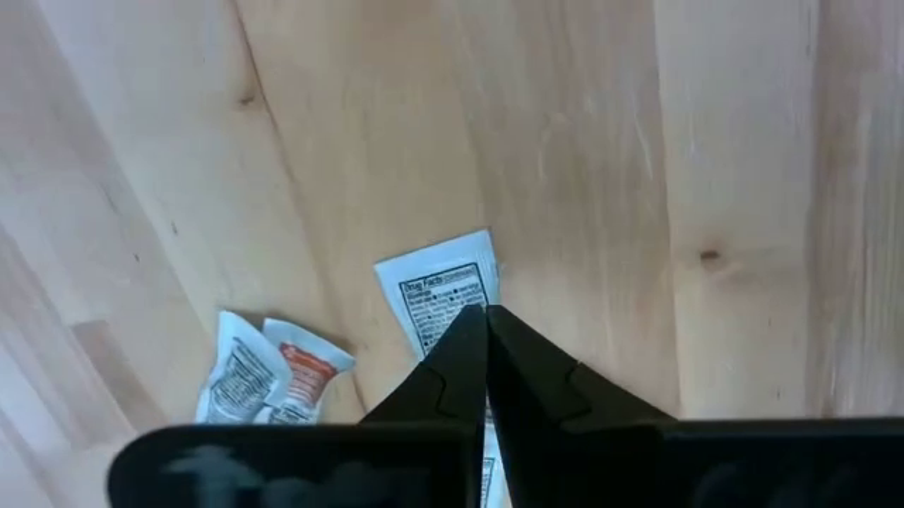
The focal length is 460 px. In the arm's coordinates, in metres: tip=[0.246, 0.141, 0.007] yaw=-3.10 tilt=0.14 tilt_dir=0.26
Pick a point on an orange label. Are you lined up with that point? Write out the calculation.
Orange label: at (312, 371)
Spot straight below the gripper: (496, 297)
Gap right in the image: about -0.053 m
Gap up in the image: about -0.026 m
Image right, in the arm's axes = (cos(yaw), sin(yaw)) = (cos(-3.10), sin(-3.10)) = (-0.999, -0.042)
Image up, in the arm's axes = (-sin(yaw), cos(yaw)) = (0.042, -0.999)
Move = gap right * image right + gap up * image up = -0.053 * (-0.999, -0.042) + (-0.026) * (0.042, -0.999) = (0.052, 0.028) m
New position = tip + move = (0.246, 0.141) + (0.052, 0.028) = (0.298, 0.169) m
Distance to move = sqrt(0.052^2 + 0.028^2) = 0.059 m
Lined up (within 0.02 m)? 0.059 >= 0.02, so no
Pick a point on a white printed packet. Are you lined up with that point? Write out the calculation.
White printed packet: at (246, 385)
Spot straight below the gripper: (496, 297)
Gap right in the image: about -0.072 m
Gap up in the image: about -0.030 m
Image right, in the arm's axes = (cos(yaw), sin(yaw)) = (cos(-3.10), sin(-3.10)) = (-0.999, -0.042)
Image up, in the arm's axes = (-sin(yaw), cos(yaw)) = (0.042, -0.999)
Move = gap right * image right + gap up * image up = -0.072 * (-0.999, -0.042) + (-0.030) * (0.042, -0.999) = (0.071, 0.033) m
New position = tip + move = (0.246, 0.141) + (0.071, 0.033) = (0.317, 0.174) m
Distance to move = sqrt(0.071^2 + 0.033^2) = 0.078 m
Lined up (within 0.02 m)? 0.078 >= 0.02, so no
